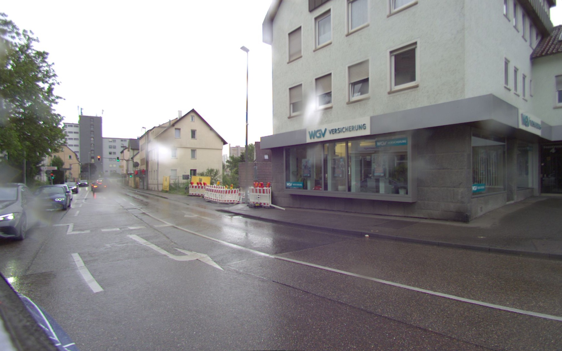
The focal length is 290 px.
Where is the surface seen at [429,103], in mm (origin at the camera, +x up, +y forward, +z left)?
(2275, 9565, -5021)

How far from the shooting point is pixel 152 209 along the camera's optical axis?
44.0 m

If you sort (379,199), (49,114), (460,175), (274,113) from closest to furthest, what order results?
1. (460,175)
2. (379,199)
3. (274,113)
4. (49,114)

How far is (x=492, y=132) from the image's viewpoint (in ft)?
33.5

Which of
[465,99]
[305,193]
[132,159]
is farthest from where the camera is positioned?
[132,159]

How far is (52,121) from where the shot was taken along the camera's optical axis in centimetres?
2349

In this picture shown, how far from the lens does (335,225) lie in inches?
385

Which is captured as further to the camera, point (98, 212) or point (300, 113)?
point (98, 212)

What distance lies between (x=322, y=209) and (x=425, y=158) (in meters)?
5.08

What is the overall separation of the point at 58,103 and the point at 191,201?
18150 millimetres

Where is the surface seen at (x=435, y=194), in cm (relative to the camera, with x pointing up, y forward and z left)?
(-62, 942, -511)

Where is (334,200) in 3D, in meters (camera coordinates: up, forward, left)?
(-1.11, 12.66, -2.52)

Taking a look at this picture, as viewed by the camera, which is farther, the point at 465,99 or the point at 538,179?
the point at 538,179

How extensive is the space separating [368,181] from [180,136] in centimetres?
3521

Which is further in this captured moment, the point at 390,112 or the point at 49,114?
the point at 49,114

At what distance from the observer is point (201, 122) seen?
144 ft

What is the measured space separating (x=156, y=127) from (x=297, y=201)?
41523 mm

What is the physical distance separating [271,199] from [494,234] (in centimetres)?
981

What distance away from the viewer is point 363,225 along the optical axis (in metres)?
9.40

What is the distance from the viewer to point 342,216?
1137 cm

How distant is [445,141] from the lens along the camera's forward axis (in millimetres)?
9145

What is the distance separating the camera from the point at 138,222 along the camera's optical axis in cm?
1163

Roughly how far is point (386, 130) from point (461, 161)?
243cm
